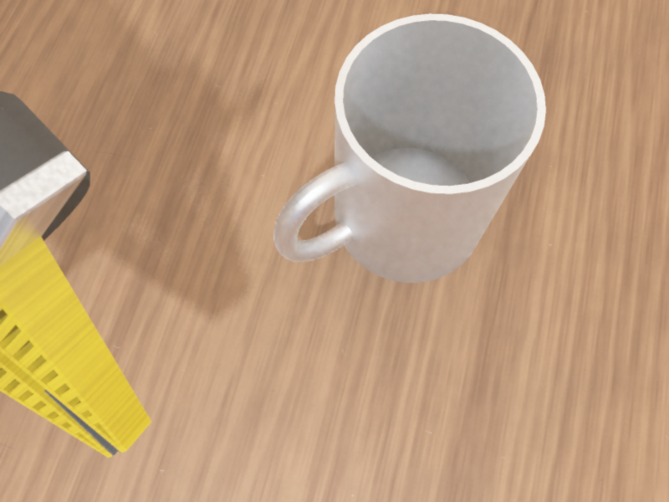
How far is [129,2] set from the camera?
14.95 inches

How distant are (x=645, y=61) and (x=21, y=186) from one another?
0.36 metres

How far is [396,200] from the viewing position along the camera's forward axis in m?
0.23

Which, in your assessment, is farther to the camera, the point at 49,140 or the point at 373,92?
the point at 373,92

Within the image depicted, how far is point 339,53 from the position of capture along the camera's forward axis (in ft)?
1.20

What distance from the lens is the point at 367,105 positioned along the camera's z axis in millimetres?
286

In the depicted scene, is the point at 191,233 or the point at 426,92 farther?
the point at 191,233

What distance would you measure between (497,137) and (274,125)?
0.13m

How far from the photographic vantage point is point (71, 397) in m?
0.16

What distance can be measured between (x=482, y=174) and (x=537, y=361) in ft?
0.31

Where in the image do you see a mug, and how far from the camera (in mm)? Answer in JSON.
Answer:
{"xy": [425, 131], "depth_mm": 323}

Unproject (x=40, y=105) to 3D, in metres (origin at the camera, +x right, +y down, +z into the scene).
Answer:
(-0.166, -0.082, 0.354)

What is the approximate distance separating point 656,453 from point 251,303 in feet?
0.67

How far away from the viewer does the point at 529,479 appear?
0.936 feet

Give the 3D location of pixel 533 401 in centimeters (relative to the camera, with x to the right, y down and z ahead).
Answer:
(9.4, 7.1, 29.7)

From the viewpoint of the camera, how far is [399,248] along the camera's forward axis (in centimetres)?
27.6

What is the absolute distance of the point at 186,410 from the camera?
0.30 metres
